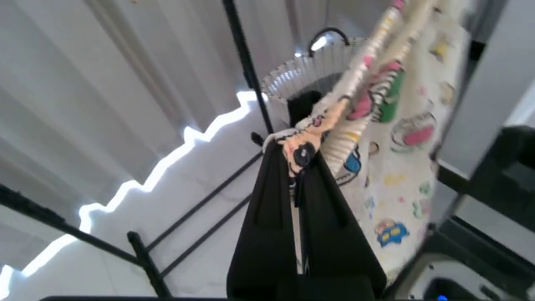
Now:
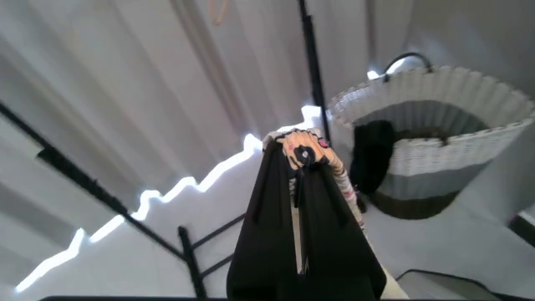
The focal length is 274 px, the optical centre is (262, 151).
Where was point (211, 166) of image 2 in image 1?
[152, 164]
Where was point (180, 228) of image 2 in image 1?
[129, 234]
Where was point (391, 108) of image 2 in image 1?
[320, 80]
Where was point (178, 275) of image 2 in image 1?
[135, 280]
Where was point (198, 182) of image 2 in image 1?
[142, 183]
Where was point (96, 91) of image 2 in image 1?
out of view
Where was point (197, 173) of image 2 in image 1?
[139, 173]
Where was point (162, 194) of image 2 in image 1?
[104, 204]
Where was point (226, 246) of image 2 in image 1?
[183, 241]
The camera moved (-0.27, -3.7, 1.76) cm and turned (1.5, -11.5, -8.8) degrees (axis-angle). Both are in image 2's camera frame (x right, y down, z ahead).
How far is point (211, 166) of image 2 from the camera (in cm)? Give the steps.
Same point in image 1: (152, 164)
Lens distortion: small
With the camera's turn undone = (152, 164) rotated by (-1.5, 11.5, 8.8) degrees = (210, 158)
Disparity in y = 158 - 166 = -8 px, too small to triangulate
Depth by eye: about 147.7 cm
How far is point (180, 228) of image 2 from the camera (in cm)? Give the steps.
Same point in image 1: (129, 234)
Lens distortion: small
With the camera's turn undone = (129, 234) rotated by (-1.5, 11.5, 8.8) degrees = (180, 219)
Disparity in y = 219 - 228 = -9 px, too small to triangulate
Depth by eye: about 125.8 cm
